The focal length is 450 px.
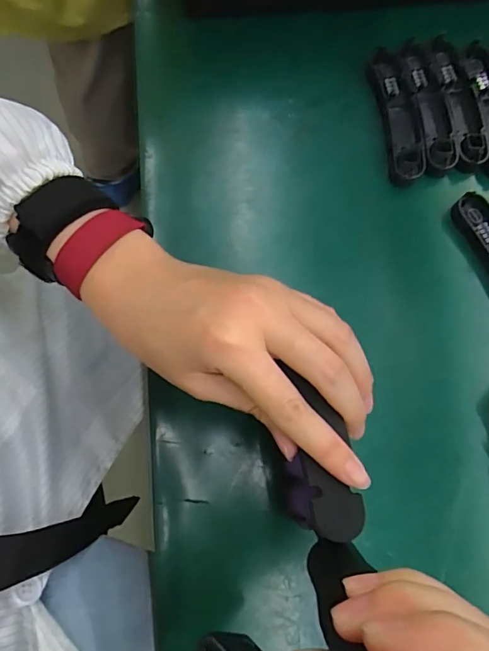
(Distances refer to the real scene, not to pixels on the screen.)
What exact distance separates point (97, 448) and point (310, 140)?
12.56 inches

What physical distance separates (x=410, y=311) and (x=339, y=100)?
0.637ft

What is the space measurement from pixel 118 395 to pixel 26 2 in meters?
0.50

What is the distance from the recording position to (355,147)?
0.37 m

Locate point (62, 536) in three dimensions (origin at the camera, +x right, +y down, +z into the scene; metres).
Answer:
(-0.128, 0.148, 0.319)

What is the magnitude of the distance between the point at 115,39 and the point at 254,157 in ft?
1.45

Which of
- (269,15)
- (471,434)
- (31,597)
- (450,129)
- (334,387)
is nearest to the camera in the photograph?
(334,387)

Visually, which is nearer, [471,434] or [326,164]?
[471,434]

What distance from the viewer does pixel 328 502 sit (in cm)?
21.3

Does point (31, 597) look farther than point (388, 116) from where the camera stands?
No

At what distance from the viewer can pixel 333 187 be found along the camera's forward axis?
1.206 ft

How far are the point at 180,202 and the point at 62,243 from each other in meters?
0.14

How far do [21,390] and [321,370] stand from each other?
0.884ft

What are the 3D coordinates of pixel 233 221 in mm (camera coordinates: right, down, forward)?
(-9, -82, 357)

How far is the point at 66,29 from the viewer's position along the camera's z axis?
23.59 inches

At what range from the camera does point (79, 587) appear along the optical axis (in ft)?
1.12

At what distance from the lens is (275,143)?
38.0cm

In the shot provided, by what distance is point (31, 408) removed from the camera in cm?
36.1

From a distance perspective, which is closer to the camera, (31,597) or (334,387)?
(334,387)

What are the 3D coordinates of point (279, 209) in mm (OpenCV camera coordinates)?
(28, -92, 362)

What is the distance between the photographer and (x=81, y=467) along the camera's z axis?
1.213ft

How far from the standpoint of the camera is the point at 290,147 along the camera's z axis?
0.38m

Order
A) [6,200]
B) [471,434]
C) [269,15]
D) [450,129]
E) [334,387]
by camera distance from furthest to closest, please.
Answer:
[269,15] → [450,129] → [471,434] → [6,200] → [334,387]
